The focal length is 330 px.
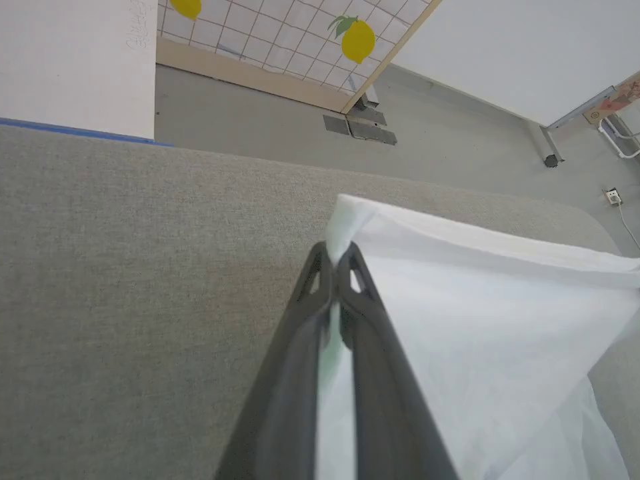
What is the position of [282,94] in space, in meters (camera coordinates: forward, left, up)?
(0.791, 0.093, 0.359)

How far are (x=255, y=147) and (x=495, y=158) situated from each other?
3.258 ft

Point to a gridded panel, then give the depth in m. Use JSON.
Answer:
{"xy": [297, 34], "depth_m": 0.645}

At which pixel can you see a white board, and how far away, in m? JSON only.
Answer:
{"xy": [51, 60], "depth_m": 0.407}

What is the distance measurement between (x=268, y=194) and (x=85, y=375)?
15.1 centimetres

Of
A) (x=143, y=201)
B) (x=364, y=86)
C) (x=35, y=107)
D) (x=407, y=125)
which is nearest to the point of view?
(x=143, y=201)

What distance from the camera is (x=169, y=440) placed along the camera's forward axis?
15.3 cm

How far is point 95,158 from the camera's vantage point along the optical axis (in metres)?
0.195

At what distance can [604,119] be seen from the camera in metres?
2.502

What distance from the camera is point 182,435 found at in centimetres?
15.6

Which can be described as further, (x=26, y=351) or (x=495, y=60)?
(x=495, y=60)

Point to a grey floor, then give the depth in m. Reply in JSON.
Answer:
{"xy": [463, 140], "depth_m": 1.185}

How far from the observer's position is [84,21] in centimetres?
45.1

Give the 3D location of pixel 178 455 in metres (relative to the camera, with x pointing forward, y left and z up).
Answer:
(0.152, 0.066, -0.100)

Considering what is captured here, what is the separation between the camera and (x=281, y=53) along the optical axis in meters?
0.684

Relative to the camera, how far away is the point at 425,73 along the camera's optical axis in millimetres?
1060

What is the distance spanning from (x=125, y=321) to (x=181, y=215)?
0.069 meters

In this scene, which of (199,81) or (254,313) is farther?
(199,81)

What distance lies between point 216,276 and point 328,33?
2.114ft

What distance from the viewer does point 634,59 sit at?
1156mm
